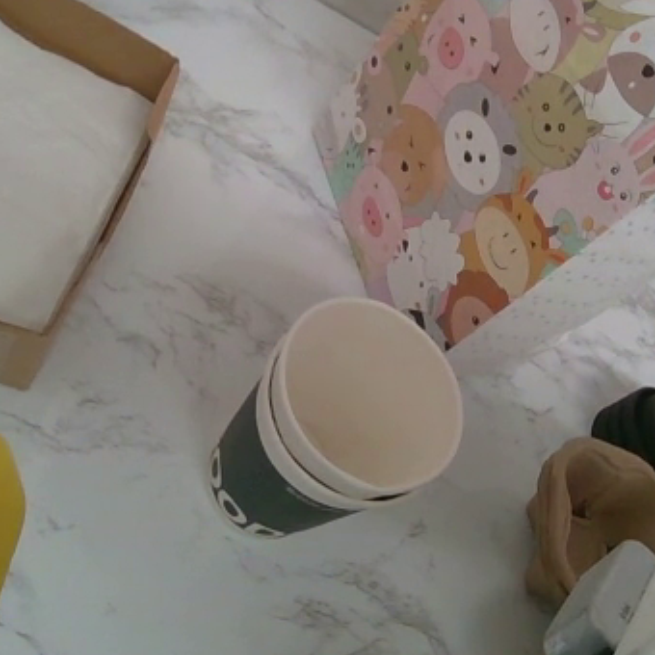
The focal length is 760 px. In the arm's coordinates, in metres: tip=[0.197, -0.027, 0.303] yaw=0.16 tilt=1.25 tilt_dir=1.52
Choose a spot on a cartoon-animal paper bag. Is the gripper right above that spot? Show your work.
Cartoon-animal paper bag: pixel (550, 153)
Where the gripper would land: below the picture
Gap right in the picture ~ 0.160 m
Gap up in the picture ~ 0.243 m
Picture right, in the arm's axes = (cos(yaw), sin(yaw)) = (cos(0.16), sin(0.16)) = (0.987, 0.159)
Picture up, in the arm's axes = (-sin(yaw), cos(yaw)) = (-0.159, 0.987)
Move = gap right * picture right + gap up * picture up = 0.160 * (0.987, 0.159) + 0.243 * (-0.159, 0.987) = (0.119, 0.265) m
Target = tip + move = (0.197, -0.027) + (0.119, 0.265) = (0.316, 0.238) m
Length of the move = sqrt(0.119**2 + 0.265**2) = 0.290 m
Lined up (within 0.02 m)? 0.290 >= 0.02, so no
